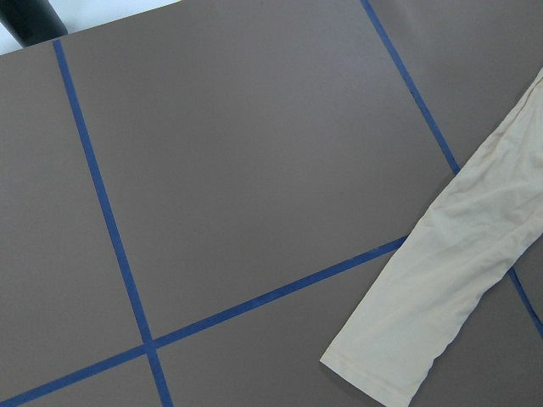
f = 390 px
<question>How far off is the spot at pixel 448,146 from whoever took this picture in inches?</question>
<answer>19.0 inches</answer>
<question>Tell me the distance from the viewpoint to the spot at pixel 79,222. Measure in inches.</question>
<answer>17.1 inches</answer>
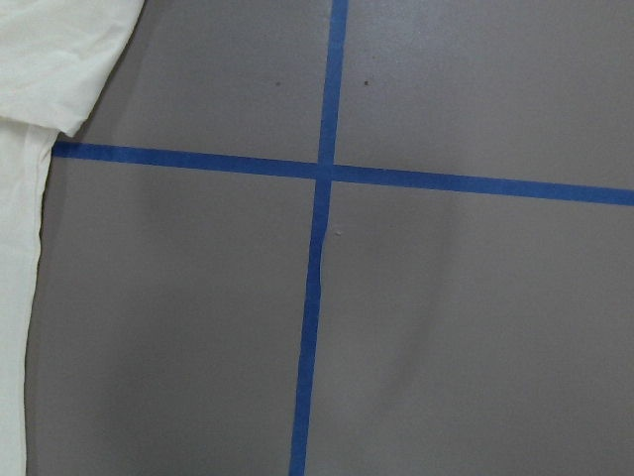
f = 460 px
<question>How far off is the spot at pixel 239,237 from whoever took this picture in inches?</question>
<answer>11.2 inches</answer>
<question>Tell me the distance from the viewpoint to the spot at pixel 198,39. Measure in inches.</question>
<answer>11.2 inches</answer>
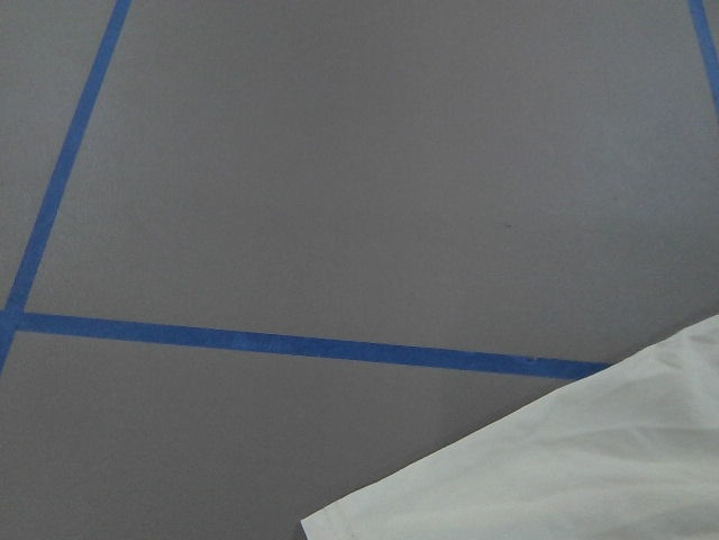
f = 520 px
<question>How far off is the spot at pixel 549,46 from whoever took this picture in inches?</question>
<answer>13.7 inches</answer>
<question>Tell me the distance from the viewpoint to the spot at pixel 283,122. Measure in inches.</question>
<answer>12.5 inches</answer>
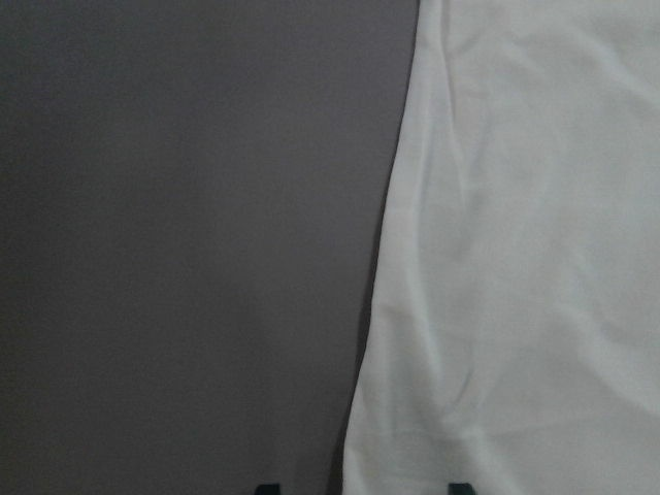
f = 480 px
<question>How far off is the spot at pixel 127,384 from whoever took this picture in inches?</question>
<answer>6.1 inches</answer>
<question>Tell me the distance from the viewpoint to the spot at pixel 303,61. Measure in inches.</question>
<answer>6.5 inches</answer>
